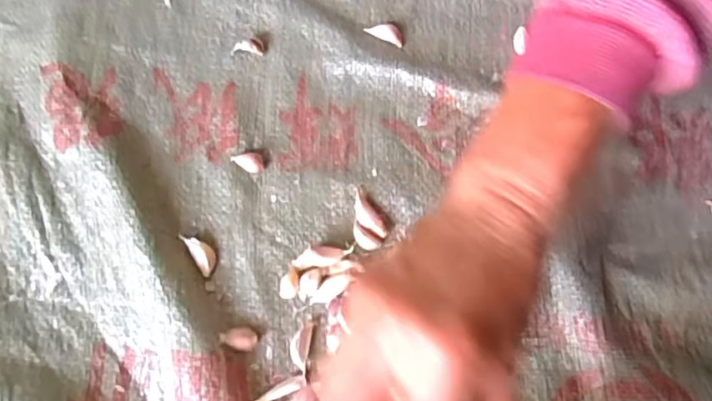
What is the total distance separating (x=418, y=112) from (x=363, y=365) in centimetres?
21.2

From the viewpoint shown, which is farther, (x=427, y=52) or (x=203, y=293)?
(x=427, y=52)

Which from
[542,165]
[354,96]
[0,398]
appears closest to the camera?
[542,165]

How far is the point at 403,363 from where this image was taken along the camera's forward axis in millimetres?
228

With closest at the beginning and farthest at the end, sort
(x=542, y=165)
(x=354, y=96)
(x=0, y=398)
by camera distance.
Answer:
(x=542, y=165), (x=0, y=398), (x=354, y=96)

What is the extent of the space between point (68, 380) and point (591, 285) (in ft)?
1.045

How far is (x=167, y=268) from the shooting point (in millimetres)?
359

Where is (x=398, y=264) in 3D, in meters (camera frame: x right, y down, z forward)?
(0.018, 0.028, 0.254)

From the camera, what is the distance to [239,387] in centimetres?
34.9

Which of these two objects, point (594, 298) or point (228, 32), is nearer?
point (594, 298)

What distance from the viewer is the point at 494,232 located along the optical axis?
0.253m

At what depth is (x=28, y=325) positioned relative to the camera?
1.200 ft

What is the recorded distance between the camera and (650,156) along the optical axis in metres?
0.381

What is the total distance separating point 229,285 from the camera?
0.373 metres

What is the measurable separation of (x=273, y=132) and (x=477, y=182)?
177 millimetres

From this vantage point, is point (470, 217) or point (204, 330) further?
point (204, 330)

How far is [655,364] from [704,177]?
0.428ft

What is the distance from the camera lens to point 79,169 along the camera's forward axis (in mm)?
380

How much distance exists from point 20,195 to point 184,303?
13.2cm

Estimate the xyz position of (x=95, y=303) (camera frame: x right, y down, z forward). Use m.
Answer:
(-0.160, 0.063, 0.370)

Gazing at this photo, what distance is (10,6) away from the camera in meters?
0.419

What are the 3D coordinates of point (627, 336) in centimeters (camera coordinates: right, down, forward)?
(16.7, 8.4, 35.9)

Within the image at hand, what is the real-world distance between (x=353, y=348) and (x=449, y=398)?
42 mm
